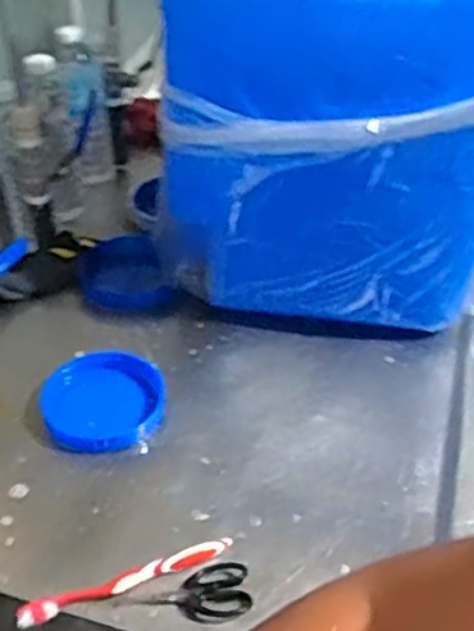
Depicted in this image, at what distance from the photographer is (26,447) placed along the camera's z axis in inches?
28.13

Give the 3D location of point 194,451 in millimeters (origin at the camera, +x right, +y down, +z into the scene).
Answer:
(-41, 131, 737)

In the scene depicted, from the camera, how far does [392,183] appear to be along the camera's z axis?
741 mm

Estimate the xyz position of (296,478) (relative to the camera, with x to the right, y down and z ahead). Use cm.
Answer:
(5.4, 15.0, 71.1)

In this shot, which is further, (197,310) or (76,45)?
(76,45)

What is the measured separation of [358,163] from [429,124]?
0.07 metres

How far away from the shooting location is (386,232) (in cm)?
77.7

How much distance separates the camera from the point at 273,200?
2.502 ft

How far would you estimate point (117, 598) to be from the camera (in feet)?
1.96

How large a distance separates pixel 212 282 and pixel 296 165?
0.561ft

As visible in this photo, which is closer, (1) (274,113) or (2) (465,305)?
(1) (274,113)

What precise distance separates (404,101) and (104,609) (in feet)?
1.61

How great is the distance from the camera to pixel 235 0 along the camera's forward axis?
0.68m

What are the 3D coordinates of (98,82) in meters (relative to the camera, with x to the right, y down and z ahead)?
(-0.185, -0.303, 1.052)

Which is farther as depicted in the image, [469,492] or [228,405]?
[228,405]

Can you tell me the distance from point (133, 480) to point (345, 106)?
1.244 ft

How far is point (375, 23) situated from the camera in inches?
26.59

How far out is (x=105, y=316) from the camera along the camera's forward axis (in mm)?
888

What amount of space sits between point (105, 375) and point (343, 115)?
332mm

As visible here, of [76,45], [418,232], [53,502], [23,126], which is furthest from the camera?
[76,45]

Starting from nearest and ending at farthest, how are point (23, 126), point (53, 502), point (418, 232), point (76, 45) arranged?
point (53, 502) < point (418, 232) < point (23, 126) < point (76, 45)

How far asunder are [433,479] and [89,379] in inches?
13.61

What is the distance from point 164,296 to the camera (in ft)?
2.92
